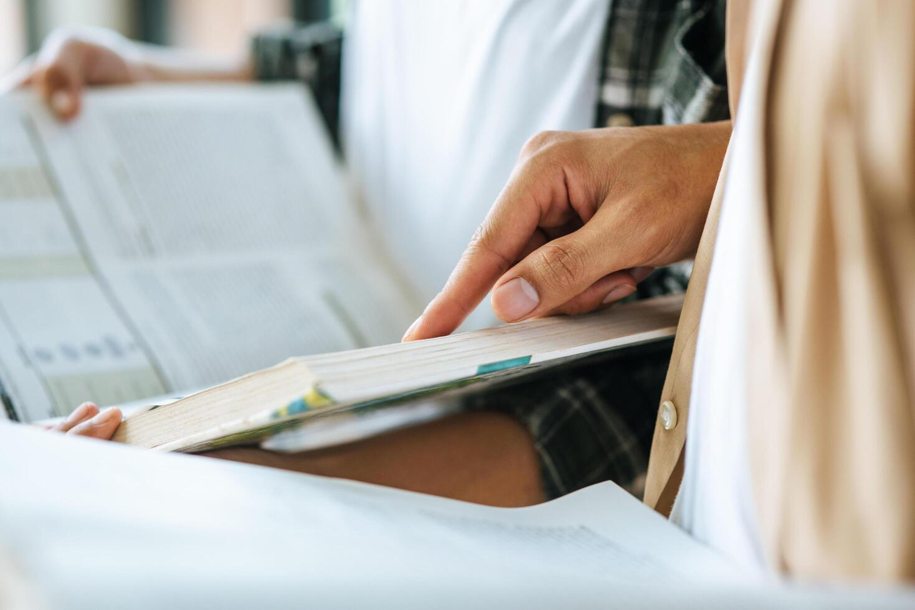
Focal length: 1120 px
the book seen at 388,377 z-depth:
44.2 cm
